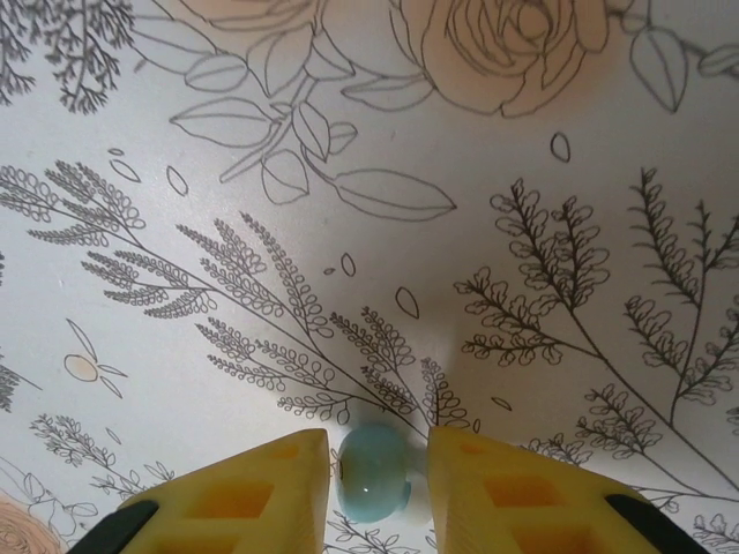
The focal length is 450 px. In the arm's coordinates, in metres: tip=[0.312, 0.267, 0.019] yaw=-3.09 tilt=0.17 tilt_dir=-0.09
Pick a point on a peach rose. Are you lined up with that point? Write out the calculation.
Peach rose: pixel (491, 54)
Going straight down, the gripper lands at: (378, 448)
Offset right in the image ≈ 0.018 m
Offset up in the image ≈ 0.073 m
Image right, in the arm's axes = (cos(yaw), sin(yaw)) = (cos(-3.09), sin(-3.09)) = (-0.999, -0.052)
Image up, in the arm's axes = (-sin(yaw), cos(yaw)) = (0.052, -0.999)
Move = offset right * image right + offset up * image up = 0.018 * (-0.999, -0.052) + 0.073 * (0.052, -0.999) = (-0.014, -0.074) m
New position = tip + move = (0.312, 0.267) + (-0.014, -0.074) = (0.298, 0.193) m
Length of the move = sqrt((-0.014)^2 + (-0.074)^2) = 0.075 m
Lined up (within 0.02 m)? 0.075 >= 0.02, so no
